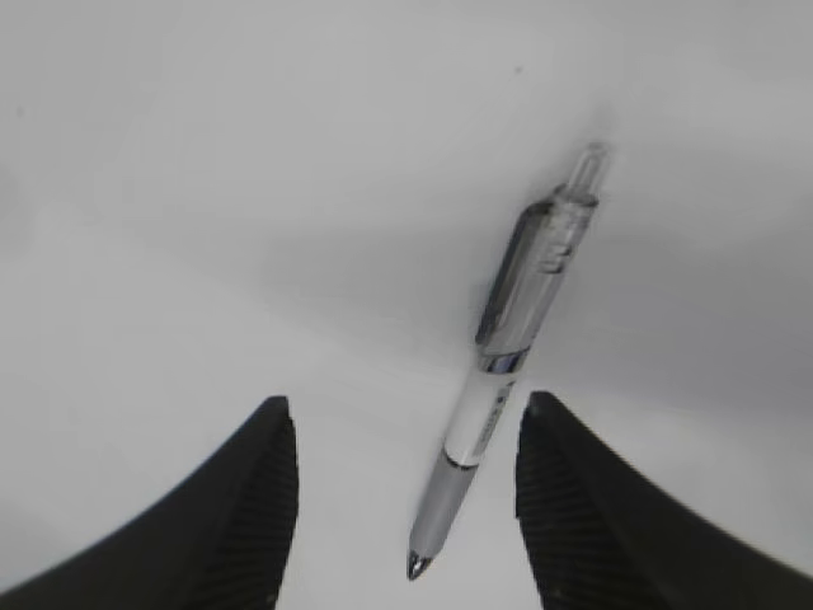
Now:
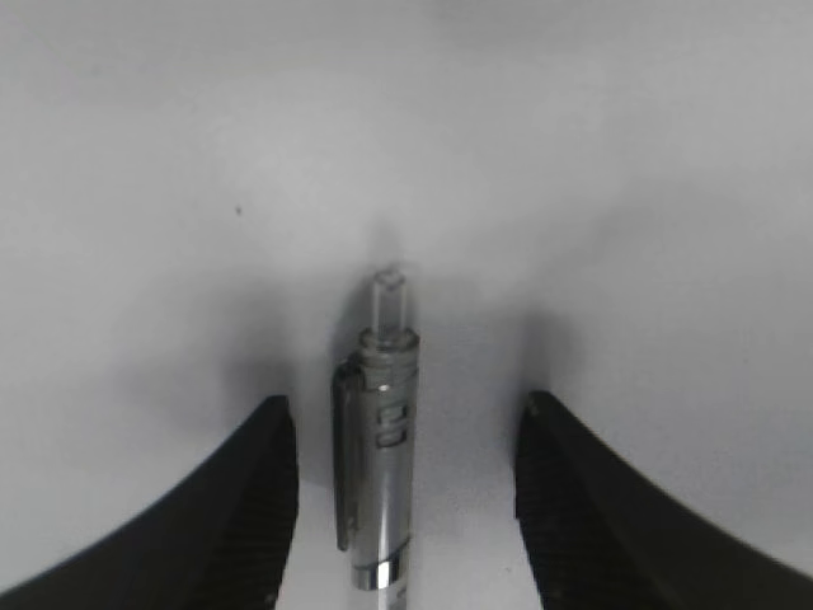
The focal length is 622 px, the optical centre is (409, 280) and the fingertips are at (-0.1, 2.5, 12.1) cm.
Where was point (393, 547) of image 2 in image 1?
[518, 347]
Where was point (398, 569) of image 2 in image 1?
[514, 365]
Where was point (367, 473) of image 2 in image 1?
[522, 288]
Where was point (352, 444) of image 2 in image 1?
[519, 263]
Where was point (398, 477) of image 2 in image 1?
[543, 297]
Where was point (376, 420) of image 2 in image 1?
[545, 250]
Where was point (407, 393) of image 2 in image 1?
[574, 238]
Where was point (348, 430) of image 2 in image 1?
[520, 251]
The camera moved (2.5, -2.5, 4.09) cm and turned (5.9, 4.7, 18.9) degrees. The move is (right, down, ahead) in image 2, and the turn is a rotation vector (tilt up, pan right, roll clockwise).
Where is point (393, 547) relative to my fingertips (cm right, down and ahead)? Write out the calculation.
Same point in image 1: (518, 347)
Lens distortion: small
Without the rotation = (518, 347) rotated by (-5.9, -4.7, -18.9) degrees = (494, 379)
Disparity in y = 379 - 547 = -168 px
Pixels from centre = 379 - 280 = 99 px
Depth = (focal length * move down - pixels from centre * move ahead) / disparity = (622 * (-2.5) - 99 * 4.09) / (-168) = (-1555 - 404.91) / (-168) = -1959.91 / (-168) = 11.7 cm
Right of the camera = (x - centre x) * depth / focal length = (393 - 409) * 11.7 / 622 = -0.3 cm
Down from the camera = (y - centre y) * depth / focal length = (547 - 280) * 11.7 / 622 = 5.0 cm
From the fingertips = (right, down, depth) - fingertips = (-0.3, 5.0, 11.7) - (-0.1, 2.5, 12.1) = (-0.2, 2.5, -0.4) cm
Would closing now pinch that exact spot? no
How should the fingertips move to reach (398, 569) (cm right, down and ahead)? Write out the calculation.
Same point in image 1: (514, 365)
Lens distortion: small
Without the rotation = (514, 365) rotated by (-5.9, -4.7, -18.9) degrees = (497, 398)
Disparity in y = 398 - 569 = -171 px
Pixels from centre = 398 - 280 = 118 px
Depth = (focal length * move down - pixels from centre * move ahead) / disparity = (622 * (-2.5) - 118 * 4.09) / (-171) = (-1555 - 482.62) / (-171) = -2037.62 / (-171) = 11.9 cm
Right of the camera = (x - centre x) * depth / focal length = (398 - 409) * 11.9 / 622 = -0.2 cm
Down from the camera = (y - centre y) * depth / focal length = (569 - 280) * 11.9 / 622 = 5.5 cm
From the fingertips = (right, down, depth) - fingertips = (-0.2, 5.5, 11.9) - (-0.1, 2.5, 12.1) = (-0.1, 3.0, -0.2) cm
Would closing now pinch that exact spot? no
